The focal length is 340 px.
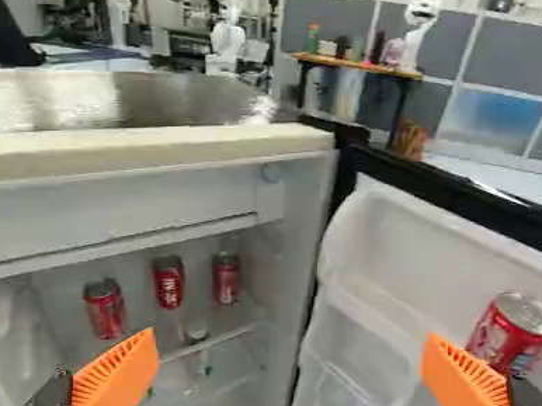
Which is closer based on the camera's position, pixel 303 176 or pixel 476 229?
pixel 476 229

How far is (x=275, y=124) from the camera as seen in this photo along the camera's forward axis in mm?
438

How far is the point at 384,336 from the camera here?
1.199 ft

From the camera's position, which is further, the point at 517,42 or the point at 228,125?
the point at 517,42

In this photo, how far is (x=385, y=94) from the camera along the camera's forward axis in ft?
11.020

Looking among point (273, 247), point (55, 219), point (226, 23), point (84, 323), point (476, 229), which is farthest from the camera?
point (226, 23)

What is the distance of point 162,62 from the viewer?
573.9cm

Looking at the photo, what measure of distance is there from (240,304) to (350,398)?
372 mm

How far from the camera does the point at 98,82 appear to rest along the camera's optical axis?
535 millimetres

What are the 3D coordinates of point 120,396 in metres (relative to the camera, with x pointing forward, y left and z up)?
(0.132, 0.064, -0.081)

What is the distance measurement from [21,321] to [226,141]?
423 mm

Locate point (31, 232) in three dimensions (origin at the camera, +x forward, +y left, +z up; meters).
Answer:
(0.377, 0.258, -0.034)

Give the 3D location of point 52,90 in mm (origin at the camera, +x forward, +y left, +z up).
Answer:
(465, 271, 136)

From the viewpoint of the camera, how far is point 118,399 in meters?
0.131

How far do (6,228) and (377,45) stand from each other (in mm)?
3312

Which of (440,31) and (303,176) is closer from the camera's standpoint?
(303,176)

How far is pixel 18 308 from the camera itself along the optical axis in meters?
0.501

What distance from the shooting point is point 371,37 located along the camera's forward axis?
3150 mm

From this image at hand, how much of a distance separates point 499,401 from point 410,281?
28.5cm

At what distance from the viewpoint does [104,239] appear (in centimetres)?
42.3

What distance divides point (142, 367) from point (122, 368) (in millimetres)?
19

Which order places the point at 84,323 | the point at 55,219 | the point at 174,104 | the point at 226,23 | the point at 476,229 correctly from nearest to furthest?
the point at 476,229, the point at 55,219, the point at 174,104, the point at 84,323, the point at 226,23

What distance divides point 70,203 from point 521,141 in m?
4.043
